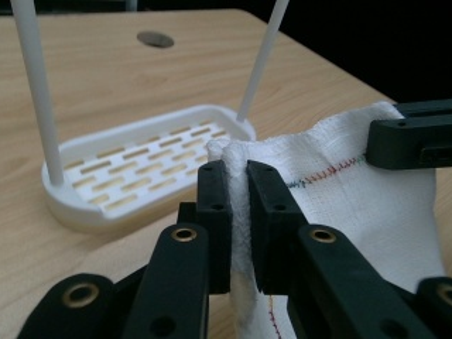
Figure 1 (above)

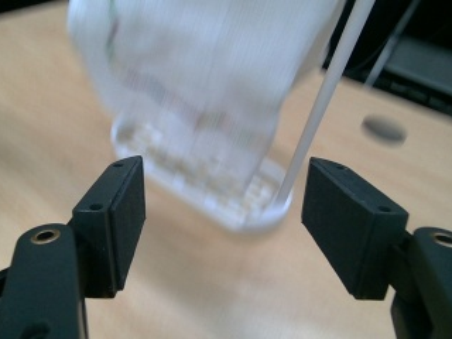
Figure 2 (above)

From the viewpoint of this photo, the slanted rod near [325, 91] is 166 millimetres away.
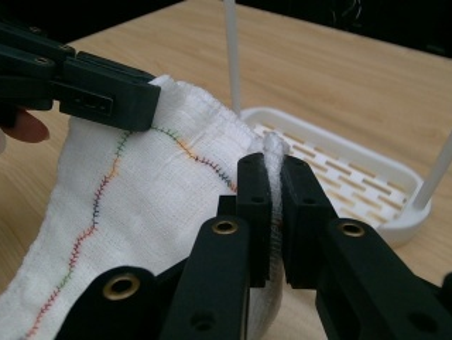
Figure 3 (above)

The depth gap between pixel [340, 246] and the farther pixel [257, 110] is 215 millimetres.
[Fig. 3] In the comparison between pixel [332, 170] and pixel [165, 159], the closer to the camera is pixel [165, 159].
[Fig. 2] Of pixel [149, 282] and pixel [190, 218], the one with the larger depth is pixel [190, 218].
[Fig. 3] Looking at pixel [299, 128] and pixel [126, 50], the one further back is pixel [126, 50].
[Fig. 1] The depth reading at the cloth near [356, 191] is 128 millimetres.
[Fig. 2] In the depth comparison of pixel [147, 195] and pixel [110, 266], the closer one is pixel [110, 266].
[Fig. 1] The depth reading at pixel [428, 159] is 128 millimetres.
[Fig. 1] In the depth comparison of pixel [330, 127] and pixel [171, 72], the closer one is pixel [330, 127].
